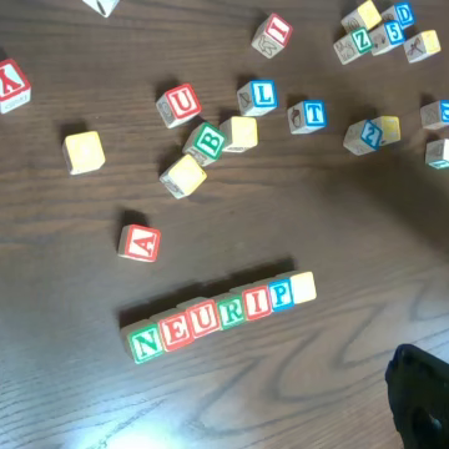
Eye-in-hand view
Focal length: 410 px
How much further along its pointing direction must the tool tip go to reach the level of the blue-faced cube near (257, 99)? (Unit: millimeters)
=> In the gripper's forward direction, the gap from the tips to the blue-faced cube near (257, 99) measures 381 millimeters.
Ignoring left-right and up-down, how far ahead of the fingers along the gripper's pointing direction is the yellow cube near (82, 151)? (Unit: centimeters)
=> The approach-axis offset between the TCP and the yellow cube near (82, 151) is 28.3 centimeters.
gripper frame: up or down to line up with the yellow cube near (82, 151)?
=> In the gripper's own frame, the vertical direction toward the yellow cube near (82, 151) is down.
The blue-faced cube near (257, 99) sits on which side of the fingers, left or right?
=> Aligning the TCP with the blue-faced cube near (257, 99) requires a shift to the right.
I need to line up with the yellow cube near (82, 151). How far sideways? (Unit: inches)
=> The sideways correction needed to align the end effector with the yellow cube near (82, 151) is 3.7 inches left.
